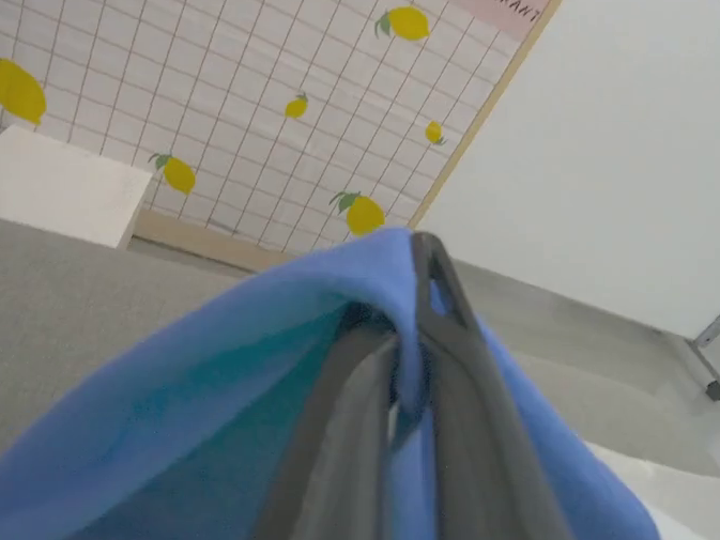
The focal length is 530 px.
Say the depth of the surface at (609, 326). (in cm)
About 167.9 cm.
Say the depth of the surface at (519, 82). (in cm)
About 104.5 cm.
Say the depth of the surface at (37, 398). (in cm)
About 30.3 cm.
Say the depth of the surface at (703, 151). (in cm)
About 120.6 cm.
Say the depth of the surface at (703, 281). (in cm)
About 150.2 cm.
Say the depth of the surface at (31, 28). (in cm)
About 73.4 cm.
